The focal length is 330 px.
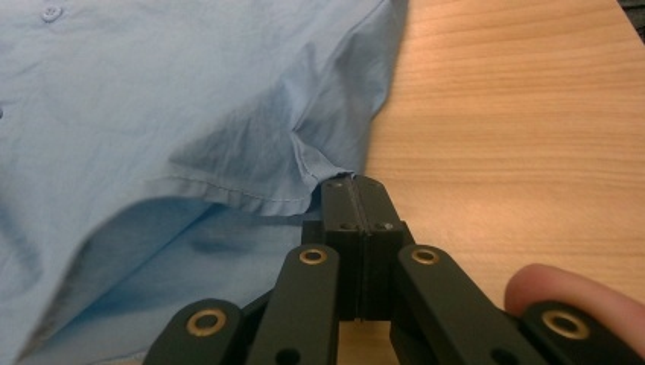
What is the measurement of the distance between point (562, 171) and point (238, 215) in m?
0.114

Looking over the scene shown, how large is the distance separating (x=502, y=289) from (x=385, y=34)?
10.8 centimetres

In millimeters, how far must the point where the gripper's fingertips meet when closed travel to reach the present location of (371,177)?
13

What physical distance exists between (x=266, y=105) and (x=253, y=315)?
0.256 ft

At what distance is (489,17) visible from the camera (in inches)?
6.23

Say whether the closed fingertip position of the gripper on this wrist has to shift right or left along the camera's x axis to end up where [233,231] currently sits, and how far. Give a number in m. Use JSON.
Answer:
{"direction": "left", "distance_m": 0.036}

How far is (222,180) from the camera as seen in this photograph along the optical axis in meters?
0.104

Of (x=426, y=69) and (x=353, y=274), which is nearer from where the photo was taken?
(x=353, y=274)

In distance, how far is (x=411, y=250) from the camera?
0.072 meters

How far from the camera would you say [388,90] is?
13.9cm

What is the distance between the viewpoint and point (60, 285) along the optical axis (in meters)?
0.093

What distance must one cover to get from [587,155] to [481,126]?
0.122ft

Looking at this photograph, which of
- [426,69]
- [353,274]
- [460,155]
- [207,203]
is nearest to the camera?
[353,274]

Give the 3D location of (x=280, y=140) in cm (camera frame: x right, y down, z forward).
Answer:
(-1.4, -1.4, 11.5)

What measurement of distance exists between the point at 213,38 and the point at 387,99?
101mm

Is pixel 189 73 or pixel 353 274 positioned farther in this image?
pixel 189 73

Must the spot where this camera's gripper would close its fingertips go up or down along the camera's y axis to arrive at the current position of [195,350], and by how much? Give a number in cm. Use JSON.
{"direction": "down", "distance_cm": 1.9}

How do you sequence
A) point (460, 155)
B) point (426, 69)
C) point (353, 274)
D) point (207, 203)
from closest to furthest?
point (353, 274)
point (207, 203)
point (460, 155)
point (426, 69)

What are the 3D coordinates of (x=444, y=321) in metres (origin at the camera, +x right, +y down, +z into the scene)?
(0.019, 0.022, 0.052)

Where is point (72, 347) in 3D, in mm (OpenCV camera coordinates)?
(-70, 46, 91)

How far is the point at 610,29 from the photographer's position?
145 millimetres

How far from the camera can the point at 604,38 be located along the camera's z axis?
143 millimetres

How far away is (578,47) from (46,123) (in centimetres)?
24.2

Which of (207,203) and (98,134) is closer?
(207,203)

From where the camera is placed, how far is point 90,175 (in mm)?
137

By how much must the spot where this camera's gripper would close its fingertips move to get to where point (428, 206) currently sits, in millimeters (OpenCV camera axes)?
(29, 2, 5)

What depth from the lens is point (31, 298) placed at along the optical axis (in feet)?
0.318
